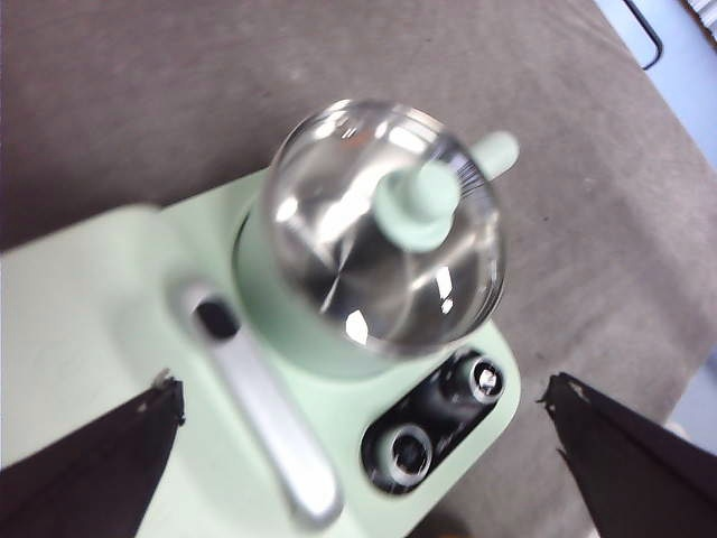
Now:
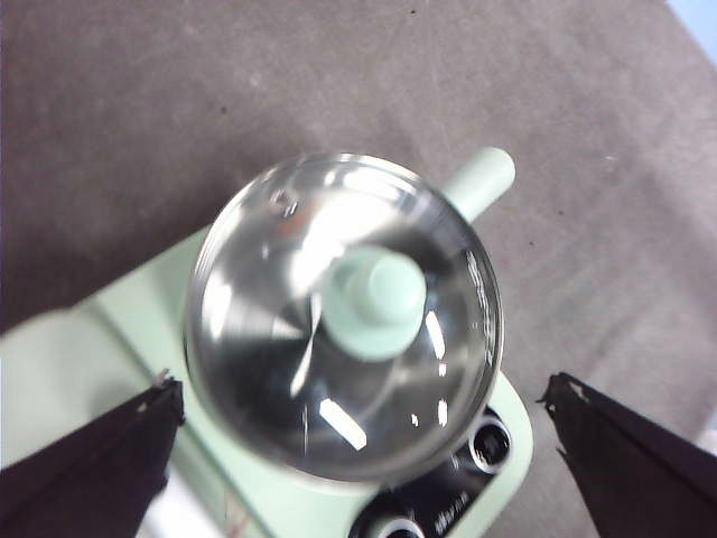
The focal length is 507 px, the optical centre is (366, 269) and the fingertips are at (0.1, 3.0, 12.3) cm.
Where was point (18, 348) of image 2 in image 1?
[112, 226]
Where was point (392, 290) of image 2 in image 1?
[435, 185]
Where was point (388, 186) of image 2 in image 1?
[423, 142]
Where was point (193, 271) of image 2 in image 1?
[271, 164]
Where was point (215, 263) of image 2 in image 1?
[289, 164]
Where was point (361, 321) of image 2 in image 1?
[406, 214]
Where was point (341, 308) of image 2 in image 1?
[391, 204]
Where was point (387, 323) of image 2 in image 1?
[427, 215]
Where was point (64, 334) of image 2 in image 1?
[150, 228]
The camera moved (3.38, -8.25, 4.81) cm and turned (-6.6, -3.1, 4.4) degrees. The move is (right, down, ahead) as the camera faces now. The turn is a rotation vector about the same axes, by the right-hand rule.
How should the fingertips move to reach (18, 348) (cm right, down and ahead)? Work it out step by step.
In image 1: (112, 226)
Lens distortion: small
Corrected for the turn = (112, 226) rotated by (6.6, 3.1, -4.4) degrees = (137, 187)
Disparity in y = 187 - 348 = -161 px
Pixels from centre = 187 - 269 = -82 px
Depth = (focal length * move down - pixels from centre * move ahead) / disparity = (507 * (-8.25) - (-82) * 4.81) / (-161) = (-4182.75 - (-394.42)) / (-161) = -3788.33 / (-161) = 23.5 cm
Right of the camera = (x - centre x) * depth / focal length = (18 - 366) * 23.5 / 507 = -16.1 cm
Down from the camera = (y - centre y) * depth / focal length = (348 - 269) * 23.5 / 507 = 3.7 cm
Offset = (right, down, depth) - fingertips = (-16.1, 3.7, 23.5) - (0.1, 3.0, 12.3) = (-16.2, 0.7, 11.2) cm
Between the fingers? no
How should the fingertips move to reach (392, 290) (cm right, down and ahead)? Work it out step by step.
In image 1: (435, 185)
Lens distortion: small
Corrected for the turn = (435, 185) rotated by (6.6, 3.1, -4.4) degrees = (456, 116)
Disparity in y = 116 - 290 = -174 px
Pixels from centre = 116 - 269 = -153 px
Depth = (focal length * move down - pixels from centre * move ahead) / disparity = (507 * (-8.25) - (-153) * 4.81) / (-174) = (-4182.75 - (-735.93)) / (-174) = -3446.82 / (-174) = 19.8 cm
Right of the camera = (x - centre x) * depth / focal length = (392 - 366) * 19.8 / 507 = 1.0 cm
Down from the camera = (y - centre y) * depth / focal length = (290 - 269) * 19.8 / 507 = 0.8 cm
Offset = (right, down, depth) - fingertips = (1.0, 0.8, 19.8) - (0.1, 3.0, 12.3) = (0.9, -2.2, 7.5) cm
Between the fingers? no
